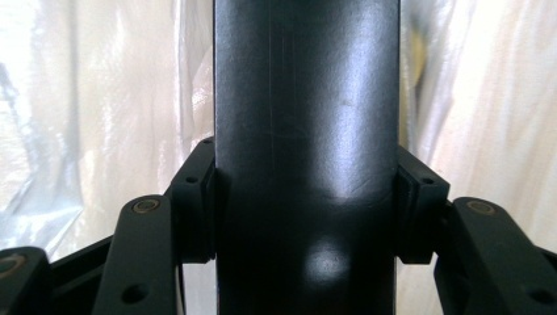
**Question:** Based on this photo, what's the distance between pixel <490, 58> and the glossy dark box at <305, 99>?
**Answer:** 12.5 cm

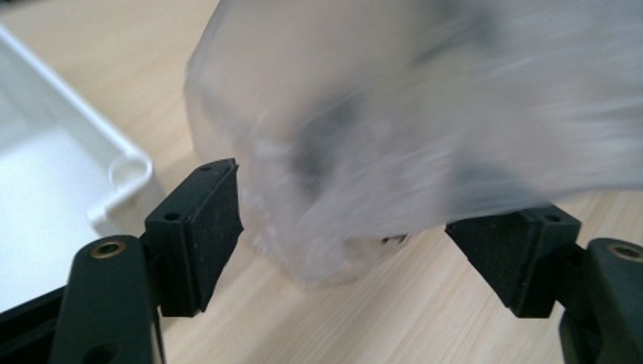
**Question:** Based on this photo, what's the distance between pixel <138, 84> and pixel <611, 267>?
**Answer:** 33.1 cm

